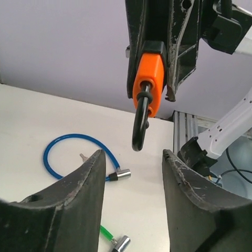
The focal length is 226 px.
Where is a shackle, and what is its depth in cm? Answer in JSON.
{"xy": [140, 126], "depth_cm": 13.9}
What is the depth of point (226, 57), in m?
0.735
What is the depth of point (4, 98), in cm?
80.4
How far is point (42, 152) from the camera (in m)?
0.663
